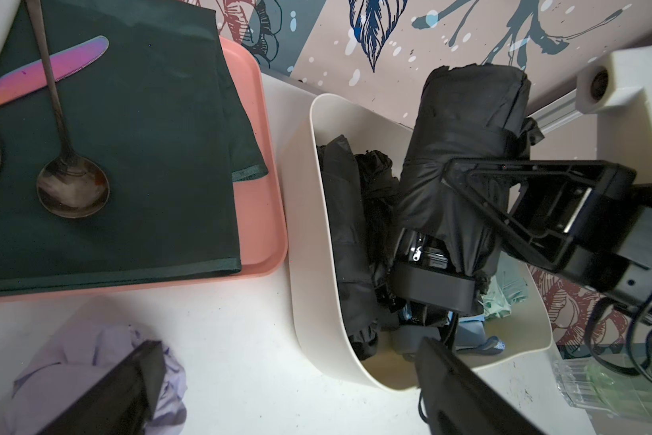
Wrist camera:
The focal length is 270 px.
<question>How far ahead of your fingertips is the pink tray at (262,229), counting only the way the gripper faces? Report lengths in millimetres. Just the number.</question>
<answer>156</answer>
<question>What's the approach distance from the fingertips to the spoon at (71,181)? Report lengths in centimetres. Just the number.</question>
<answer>10.2</answer>
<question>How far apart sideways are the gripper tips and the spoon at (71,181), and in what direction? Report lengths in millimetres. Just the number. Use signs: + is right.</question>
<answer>-147</answer>
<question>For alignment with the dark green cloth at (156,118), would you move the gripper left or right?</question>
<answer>left</answer>
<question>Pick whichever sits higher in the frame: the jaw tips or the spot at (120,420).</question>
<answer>The jaw tips</answer>
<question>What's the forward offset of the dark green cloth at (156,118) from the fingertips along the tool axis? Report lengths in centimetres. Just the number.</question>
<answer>18.1</answer>
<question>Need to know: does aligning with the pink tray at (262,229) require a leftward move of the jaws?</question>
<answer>Yes</answer>
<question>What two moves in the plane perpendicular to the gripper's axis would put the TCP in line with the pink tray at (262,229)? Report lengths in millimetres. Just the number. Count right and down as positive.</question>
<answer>-28, 54</answer>
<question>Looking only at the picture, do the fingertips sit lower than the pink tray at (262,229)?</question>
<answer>Yes</answer>
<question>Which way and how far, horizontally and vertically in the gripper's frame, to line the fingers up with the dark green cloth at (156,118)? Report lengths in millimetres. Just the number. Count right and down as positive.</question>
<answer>-119, -40</answer>
